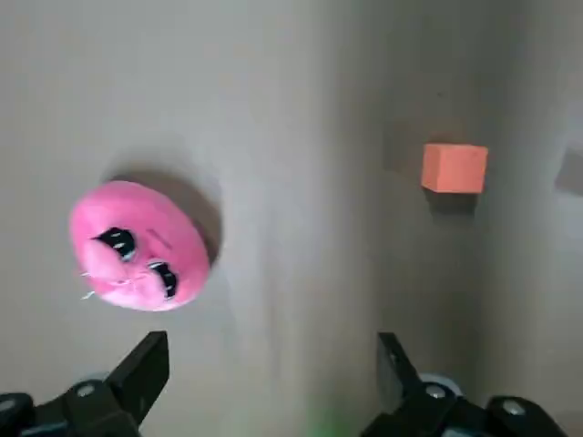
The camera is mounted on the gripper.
### What's the vertical misalignment between the gripper heading and the orange block at (x=454, y=167), seen in the wrist cam?
Up: 0.084 m.

### distance from camera to the orange block at (x=454, y=167)?
~0.465 m.

### Measure the sideways offset of the orange block at (x=454, y=167) from the jaws.
Right: 0.216 m.

